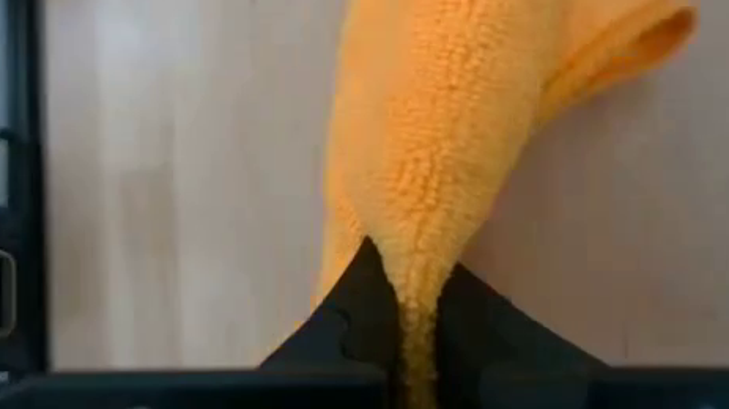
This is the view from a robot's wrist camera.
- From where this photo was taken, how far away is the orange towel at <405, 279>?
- 0.083 m
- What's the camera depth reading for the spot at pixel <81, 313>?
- 0.263 m
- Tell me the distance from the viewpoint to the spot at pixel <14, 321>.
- 0.256 m
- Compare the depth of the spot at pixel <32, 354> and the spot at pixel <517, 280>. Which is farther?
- the spot at pixel <32, 354>
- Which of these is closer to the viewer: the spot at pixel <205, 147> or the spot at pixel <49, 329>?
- the spot at pixel <205, 147>
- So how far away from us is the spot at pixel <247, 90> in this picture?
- 0.219 m
